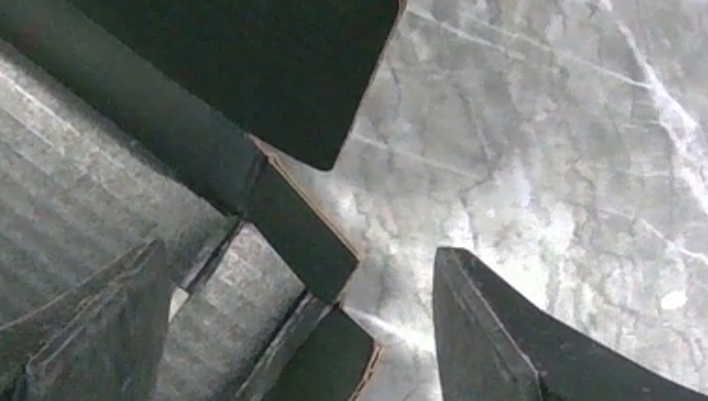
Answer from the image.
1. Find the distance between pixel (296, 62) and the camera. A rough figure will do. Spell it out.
six inches
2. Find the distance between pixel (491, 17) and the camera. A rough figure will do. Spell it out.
eight inches
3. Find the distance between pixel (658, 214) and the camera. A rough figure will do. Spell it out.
eight inches
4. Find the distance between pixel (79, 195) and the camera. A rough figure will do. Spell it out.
eight inches
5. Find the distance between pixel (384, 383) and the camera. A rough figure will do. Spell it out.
eight inches
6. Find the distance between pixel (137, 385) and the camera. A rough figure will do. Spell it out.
five inches
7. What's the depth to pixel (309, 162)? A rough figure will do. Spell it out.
seven inches
